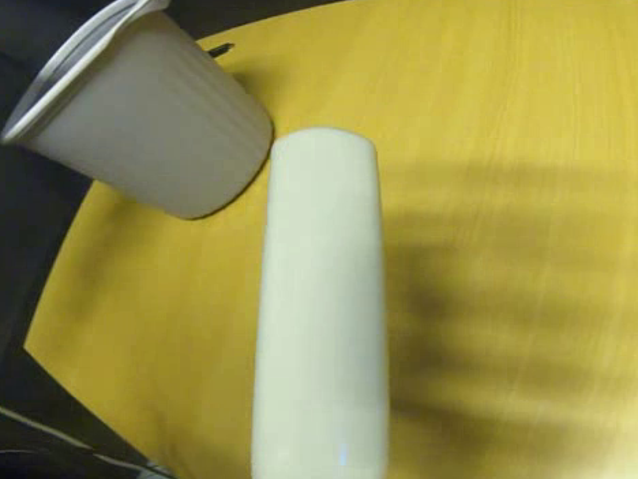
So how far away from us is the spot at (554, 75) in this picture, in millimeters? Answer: Approx. 373 mm.
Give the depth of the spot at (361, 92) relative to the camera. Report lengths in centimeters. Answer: Approx. 48.7 cm.
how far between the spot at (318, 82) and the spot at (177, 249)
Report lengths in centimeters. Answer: Approx. 29.8 cm.
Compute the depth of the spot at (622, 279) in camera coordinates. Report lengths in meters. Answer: Approx. 0.263 m.
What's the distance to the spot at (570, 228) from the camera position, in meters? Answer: Approx. 0.300 m.
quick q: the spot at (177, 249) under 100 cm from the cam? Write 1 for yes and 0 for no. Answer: 1
